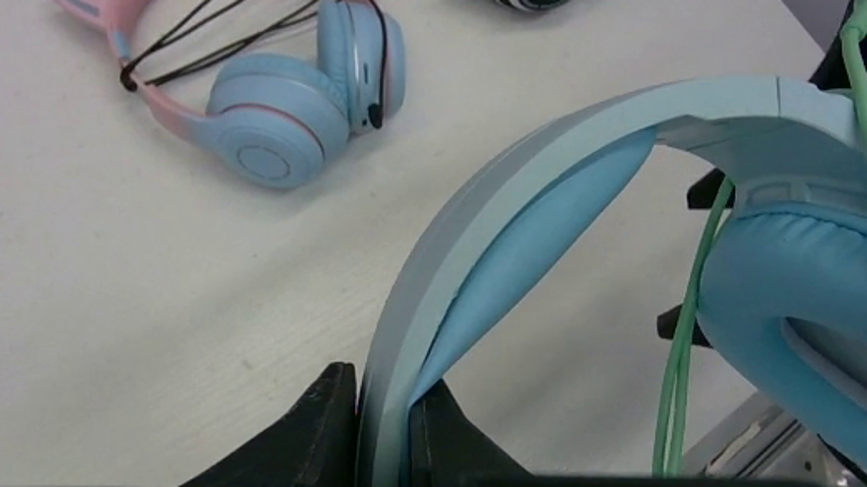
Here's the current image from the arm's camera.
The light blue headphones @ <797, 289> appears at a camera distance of 15.9 centimetres.
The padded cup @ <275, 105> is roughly 8.5 centimetres across.
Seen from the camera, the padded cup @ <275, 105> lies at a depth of 36.8 centimetres.
